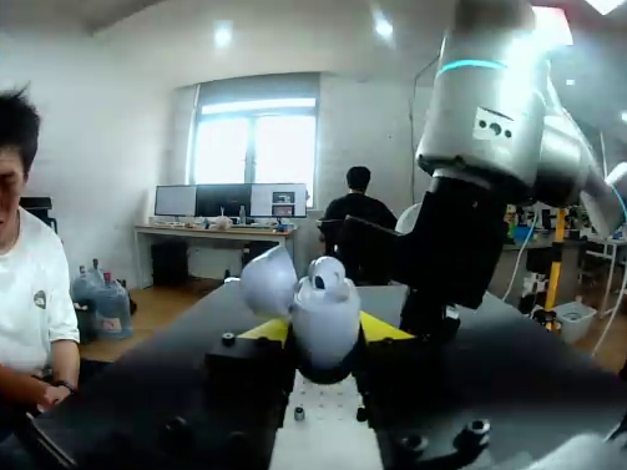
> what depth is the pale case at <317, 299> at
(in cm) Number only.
9.4
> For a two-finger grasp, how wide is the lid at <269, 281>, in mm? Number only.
24
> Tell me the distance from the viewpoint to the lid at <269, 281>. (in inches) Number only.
3.9
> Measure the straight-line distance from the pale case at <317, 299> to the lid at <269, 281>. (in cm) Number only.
2.0
